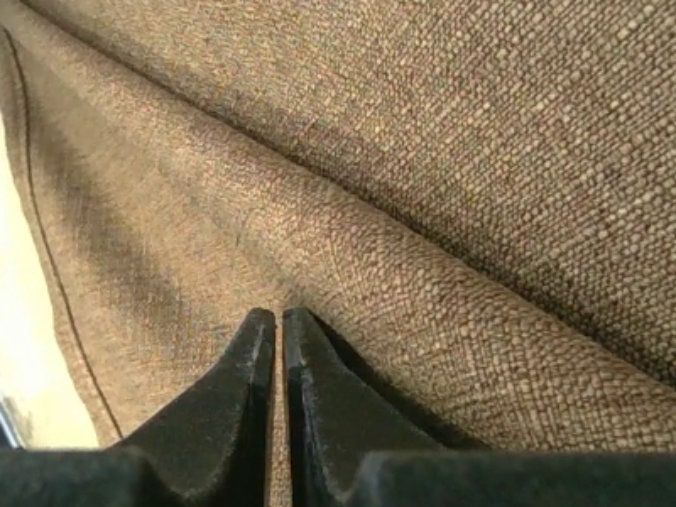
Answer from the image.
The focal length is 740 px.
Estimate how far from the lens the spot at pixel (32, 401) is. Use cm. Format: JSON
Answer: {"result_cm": 42.3}
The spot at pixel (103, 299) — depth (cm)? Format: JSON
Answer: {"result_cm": 21.3}
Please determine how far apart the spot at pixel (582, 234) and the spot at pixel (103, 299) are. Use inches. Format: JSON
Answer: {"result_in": 6.2}
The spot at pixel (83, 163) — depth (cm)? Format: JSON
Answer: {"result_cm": 21.9}
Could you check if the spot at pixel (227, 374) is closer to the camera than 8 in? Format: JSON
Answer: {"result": true}
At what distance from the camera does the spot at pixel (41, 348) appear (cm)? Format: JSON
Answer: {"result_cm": 36.5}
